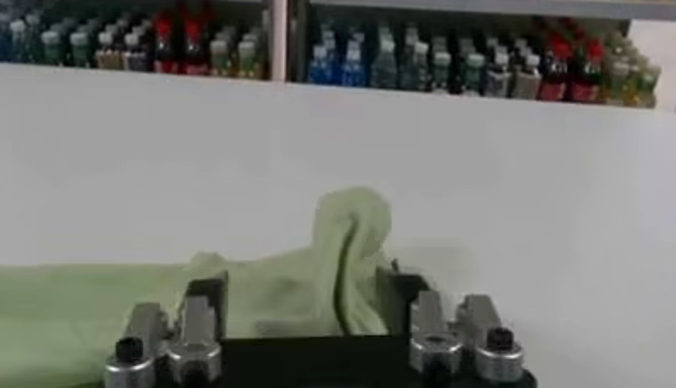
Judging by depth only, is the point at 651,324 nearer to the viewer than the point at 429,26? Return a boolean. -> True
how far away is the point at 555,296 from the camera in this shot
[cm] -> 33 cm.
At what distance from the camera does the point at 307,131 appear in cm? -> 49 cm.
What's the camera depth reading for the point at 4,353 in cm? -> 25 cm.
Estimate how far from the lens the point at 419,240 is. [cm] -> 37 cm.
